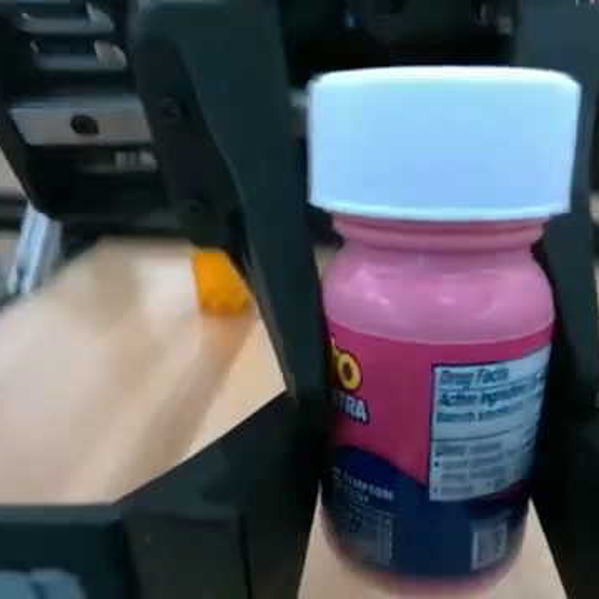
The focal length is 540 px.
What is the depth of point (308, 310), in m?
0.09
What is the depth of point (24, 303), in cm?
39.1
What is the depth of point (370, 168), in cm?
7.0
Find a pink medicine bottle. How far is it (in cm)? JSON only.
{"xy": [441, 142], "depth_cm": 6.7}
